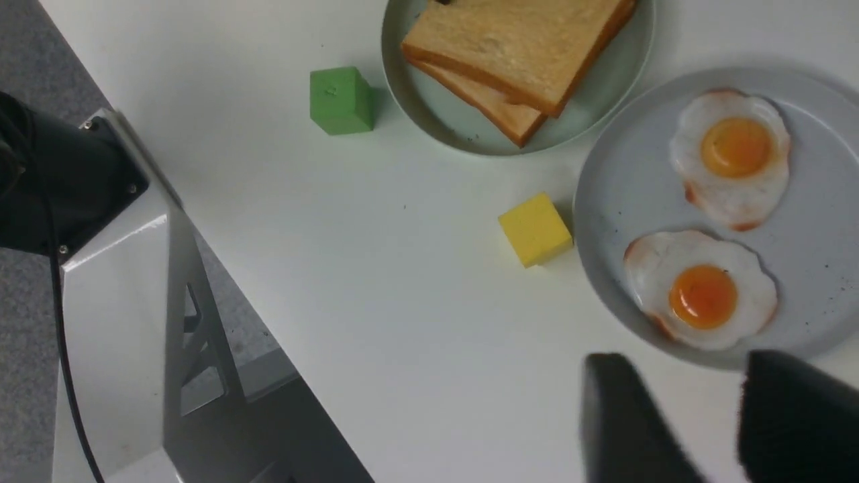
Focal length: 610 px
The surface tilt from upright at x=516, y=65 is 79 degrees.
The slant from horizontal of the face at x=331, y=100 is 3 degrees.
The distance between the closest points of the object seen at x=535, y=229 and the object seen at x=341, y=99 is 12.5 cm.
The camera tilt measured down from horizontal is 72 degrees.
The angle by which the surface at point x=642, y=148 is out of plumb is 84 degrees.
